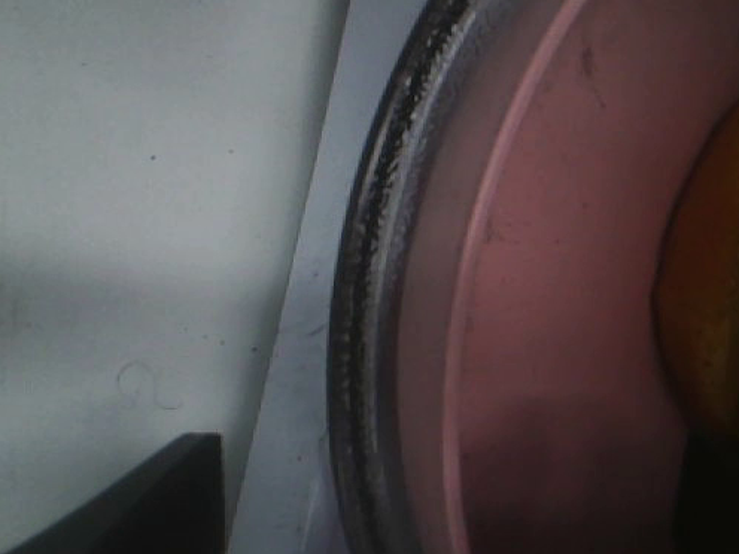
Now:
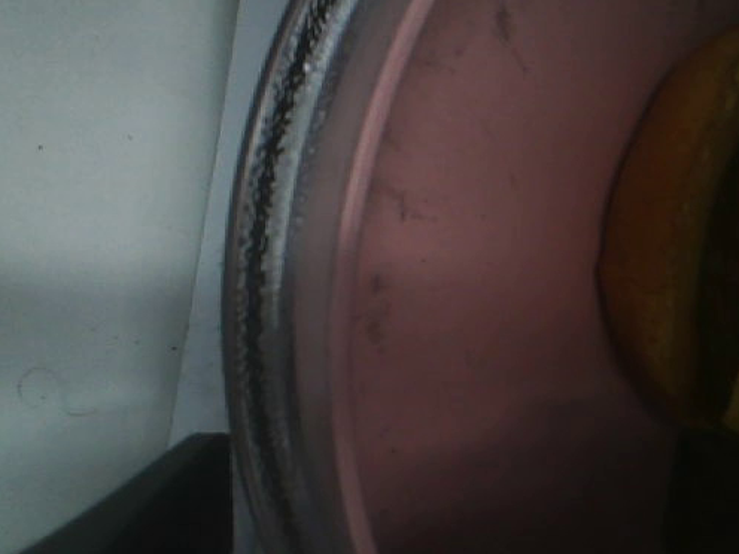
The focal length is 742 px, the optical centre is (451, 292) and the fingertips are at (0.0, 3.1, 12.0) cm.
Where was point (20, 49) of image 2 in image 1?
[140, 65]
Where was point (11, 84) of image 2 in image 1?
[130, 97]
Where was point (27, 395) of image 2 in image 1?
[124, 387]
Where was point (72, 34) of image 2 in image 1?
[185, 53]
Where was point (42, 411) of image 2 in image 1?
[135, 404]
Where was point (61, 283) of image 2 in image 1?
[162, 284]
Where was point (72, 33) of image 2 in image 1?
[185, 51]
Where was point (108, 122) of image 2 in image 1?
[212, 136]
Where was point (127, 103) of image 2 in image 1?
[230, 119]
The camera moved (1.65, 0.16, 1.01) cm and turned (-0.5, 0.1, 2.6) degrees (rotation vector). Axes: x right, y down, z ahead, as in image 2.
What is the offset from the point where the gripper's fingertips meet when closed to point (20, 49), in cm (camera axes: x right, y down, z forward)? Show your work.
Match in image 1: (140, 65)
Lens distortion: small
Corrected for the turn = (140, 65) rotated by (0.5, -0.1, -2.6) degrees = (127, 72)
Shift in x = 127 - 20 = 107 px
Pixels from centre = 127 - 451 = -324 px
Depth = (focal length * move right - pixels from centre * move ahead) / shift = (742 * 1.65 - (-324) * 1.01) / 107 = (1224.3 - (-327.24)) / 107 = 1551.54 / 107 = 14.5 cm
Right of the camera = (x - centre x) * depth / focal length = (20 - 451) * 14.5 / 742 = -8.4 cm
Down from the camera = (y - centre y) * depth / focal length = (49 - 292) * 14.5 / 742 = -4.7 cm
From the fingertips = (right, down, depth) - fingertips = (-8.4, -4.7, 14.5) - (0.0, 3.1, 12.0) = (-8.4, -7.8, 2.5) cm
Between the fingers? no
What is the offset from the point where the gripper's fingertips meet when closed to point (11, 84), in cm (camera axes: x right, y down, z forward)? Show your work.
Match in image 1: (130, 97)
Lens distortion: small
Corrected for the turn = (130, 97) rotated by (0.5, -0.1, -2.6) degrees = (119, 105)
Shift in x = 119 - 11 = 108 px
Pixels from centre = 119 - 451 = -332 px
Depth = (focal length * move right - pixels from centre * move ahead) / shift = (742 * 1.65 - (-332) * 1.01) / 108 = (1224.3 - (-335.32)) / 108 = 1559.62 / 108 = 14.4 cm
Right of the camera = (x - centre x) * depth / focal length = (11 - 451) * 14.4 / 742 = -8.5 cm
Down from the camera = (y - centre y) * depth / focal length = (84 - 292) * 14.4 / 742 = -4.0 cm
From the fingertips = (right, down, depth) - fingertips = (-8.5, -4.0, 14.4) - (0.0, 3.1, 12.0) = (-8.5, -7.1, 2.4) cm
Between the fingers? no
